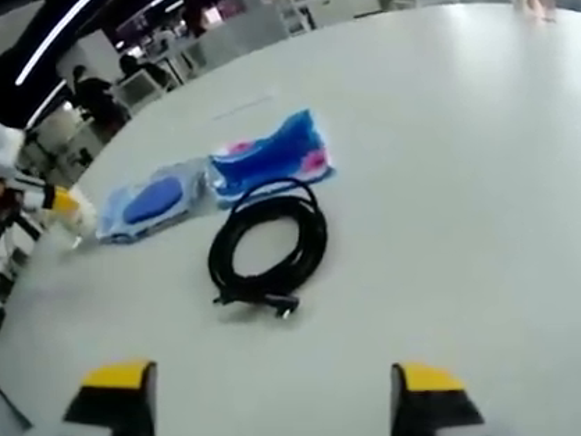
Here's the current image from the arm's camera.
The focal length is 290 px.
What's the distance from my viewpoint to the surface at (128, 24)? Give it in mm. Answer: 2613 mm
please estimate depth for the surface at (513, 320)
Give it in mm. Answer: 126 mm
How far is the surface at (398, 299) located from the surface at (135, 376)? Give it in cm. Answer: 15.0 cm
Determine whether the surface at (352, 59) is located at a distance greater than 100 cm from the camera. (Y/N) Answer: N
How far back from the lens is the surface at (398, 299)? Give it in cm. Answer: 16.8 cm
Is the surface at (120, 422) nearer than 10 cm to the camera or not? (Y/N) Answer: Y
